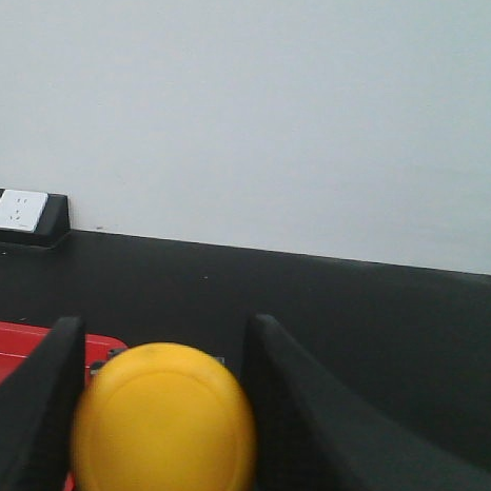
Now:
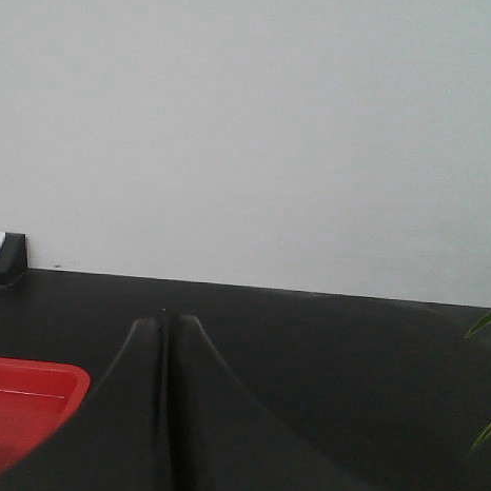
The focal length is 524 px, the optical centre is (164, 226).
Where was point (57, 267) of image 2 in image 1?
[99, 228]
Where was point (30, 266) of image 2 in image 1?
[72, 227]
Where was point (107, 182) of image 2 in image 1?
[150, 144]
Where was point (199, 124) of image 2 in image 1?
[248, 83]
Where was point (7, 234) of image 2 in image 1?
[50, 195]
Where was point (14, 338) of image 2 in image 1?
[56, 304]
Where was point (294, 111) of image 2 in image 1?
[353, 68]
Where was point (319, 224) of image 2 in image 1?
[374, 191]
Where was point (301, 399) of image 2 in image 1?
[348, 381]
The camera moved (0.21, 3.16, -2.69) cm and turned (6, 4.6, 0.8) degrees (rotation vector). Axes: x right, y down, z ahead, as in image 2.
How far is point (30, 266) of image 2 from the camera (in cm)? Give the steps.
Match in image 1: (72, 227)
Lens distortion: small
Corrected for the turn = (72, 227) rotated by (-6, -4.6, -0.8) degrees = (28, 284)
Shift in y = 284 - 266 = 18 px
Pixels from centre = 284 - 226 = 58 px
Depth = (focal length · move down - pixels from centre · move ahead) / shift = (524 · 3.16 - 58 · (-2.69)) / 18 = (1655.84 - (-156.02)) / 18 = 1811.86 / 18 = 100.7 cm
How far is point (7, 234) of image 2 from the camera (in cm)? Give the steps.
Match in image 1: (50, 195)
Lens distortion: small
Corrected for the turn = (50, 195) rotated by (-6, -4.6, -0.8) degrees = (5, 252)
Shift in y = 252 - 234 = 18 px
Pixels from centre = 252 - 226 = 26 px
Depth = (focal length · move down - pixels from centre · move ahead) / shift = (524 · 3.16 - 26 · (-2.69)) / 18 = (1655.84 - (-69.94)) / 18 = 1725.78 / 18 = 95.9 cm
